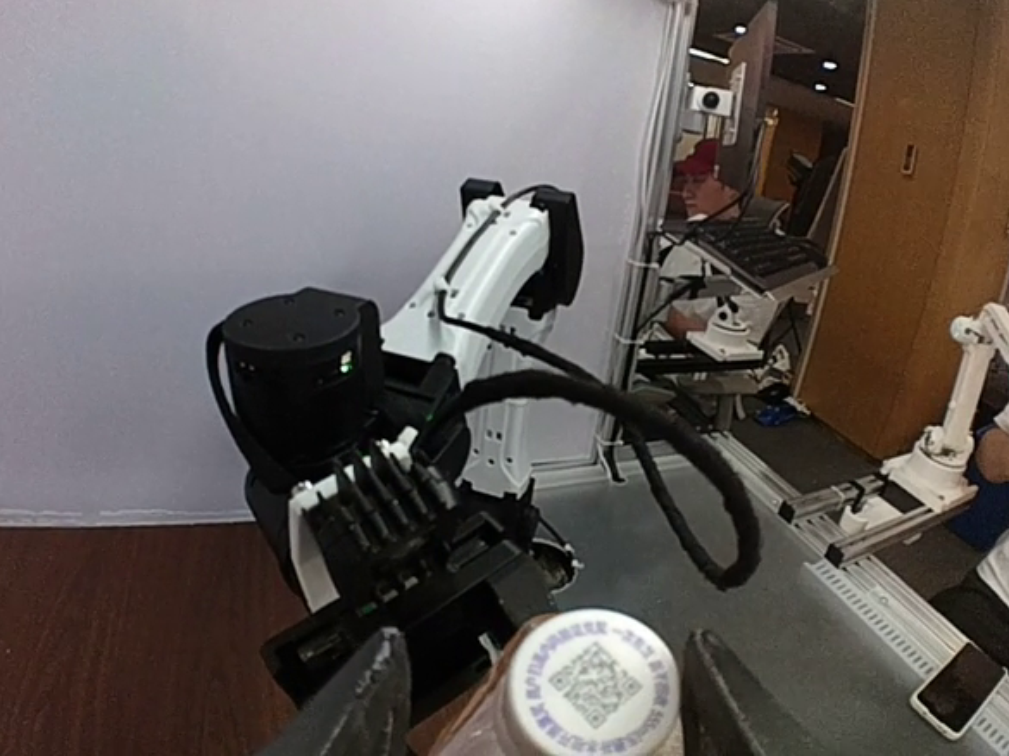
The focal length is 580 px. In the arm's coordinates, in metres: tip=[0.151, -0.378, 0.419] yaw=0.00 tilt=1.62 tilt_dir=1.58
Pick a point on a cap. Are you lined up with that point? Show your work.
Cap: pixel (590, 686)
Going straight down, the gripper lands at: (545, 660)
Offset right in the picture ≈ 0.006 m
Offset up in the picture ≈ -0.011 m
Picture right, in the arm's axes = (cos(yaw), sin(yaw)) = (cos(0.00), sin(0.00)) = (1.000, 0.000)
Picture up, in the arm's axes = (-sin(yaw), cos(yaw)) = (0.000, 1.000)
Move = offset right × picture right + offset up × picture up = 0.006 × (1.000, 0.000) + (-0.011) × (0.000, 1.000) = (0.006, -0.011) m
Target = tip + move = (0.151, -0.378) + (0.006, -0.011) = (0.157, -0.389) m
Length of the move = √(0.006² + (-0.011)²) = 0.013 m
Lined up (within 0.02 m)? 0.013 < 0.02, so yes
